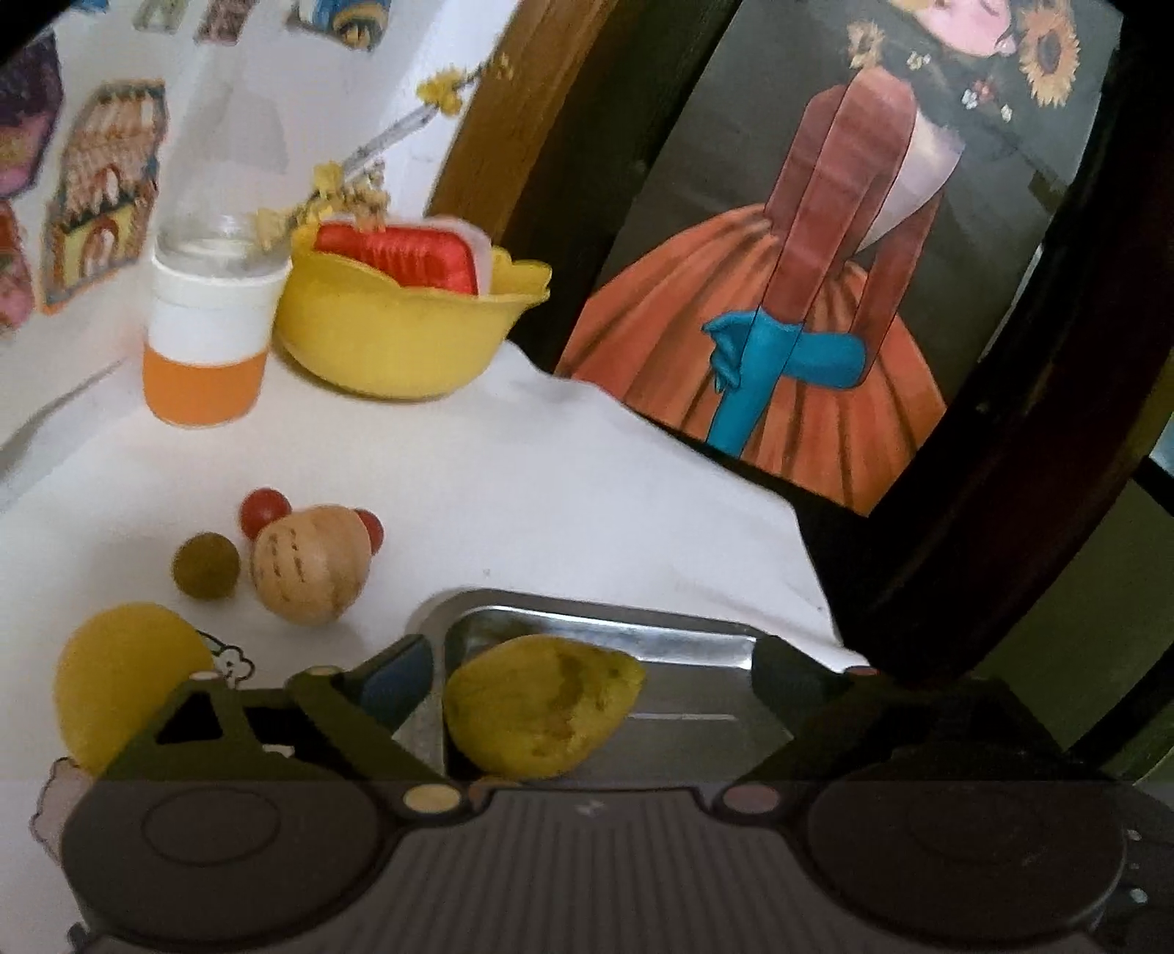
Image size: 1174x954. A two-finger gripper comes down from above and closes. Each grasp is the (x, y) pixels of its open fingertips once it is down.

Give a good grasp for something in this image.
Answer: [[188, 534], [217, 633]]

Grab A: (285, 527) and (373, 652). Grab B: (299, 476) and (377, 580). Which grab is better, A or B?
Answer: A

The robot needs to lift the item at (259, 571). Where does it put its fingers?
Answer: [[237, 591], [373, 569]]

